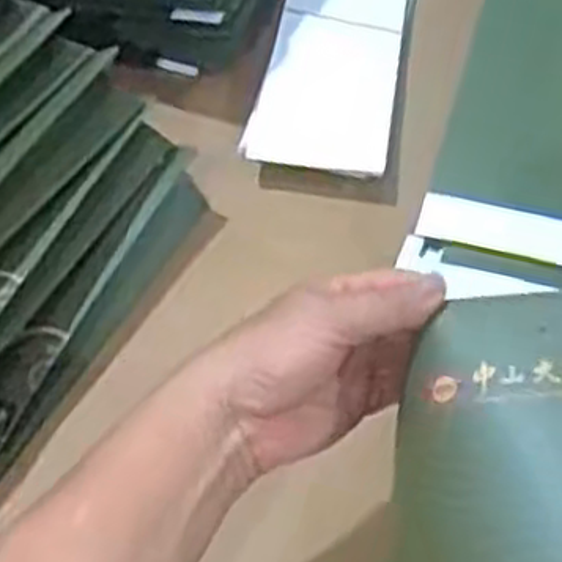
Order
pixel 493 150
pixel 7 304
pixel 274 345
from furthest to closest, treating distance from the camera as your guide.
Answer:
1. pixel 493 150
2. pixel 7 304
3. pixel 274 345

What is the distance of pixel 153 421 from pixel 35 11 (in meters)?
0.305

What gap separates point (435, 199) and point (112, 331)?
21.1 centimetres

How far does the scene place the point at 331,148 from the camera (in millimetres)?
693

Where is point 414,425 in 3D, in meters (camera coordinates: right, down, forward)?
(0.056, 0.061, 0.428)

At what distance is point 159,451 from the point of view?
39.5 cm

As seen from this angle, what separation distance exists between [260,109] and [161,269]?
5.65 inches

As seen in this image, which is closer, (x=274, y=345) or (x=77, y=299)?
(x=274, y=345)

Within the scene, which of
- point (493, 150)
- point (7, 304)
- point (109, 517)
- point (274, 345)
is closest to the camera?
point (109, 517)

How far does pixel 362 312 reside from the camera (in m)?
0.427

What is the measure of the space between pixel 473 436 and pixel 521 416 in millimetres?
21

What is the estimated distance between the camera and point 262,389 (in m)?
0.413

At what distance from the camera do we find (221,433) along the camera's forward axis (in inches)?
16.20

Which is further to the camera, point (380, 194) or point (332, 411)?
point (380, 194)

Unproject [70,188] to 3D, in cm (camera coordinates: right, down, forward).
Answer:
(-11.5, -5.0, 57.8)

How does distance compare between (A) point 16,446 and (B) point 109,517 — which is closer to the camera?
(B) point 109,517

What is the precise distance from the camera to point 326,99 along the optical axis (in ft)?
2.377

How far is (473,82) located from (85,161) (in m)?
0.273

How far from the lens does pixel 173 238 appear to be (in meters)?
0.659

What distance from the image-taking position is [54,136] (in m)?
0.578

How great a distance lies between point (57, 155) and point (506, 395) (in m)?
0.293

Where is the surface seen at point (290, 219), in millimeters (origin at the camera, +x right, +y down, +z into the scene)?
(6, -39, 685)

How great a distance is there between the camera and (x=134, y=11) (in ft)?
2.404
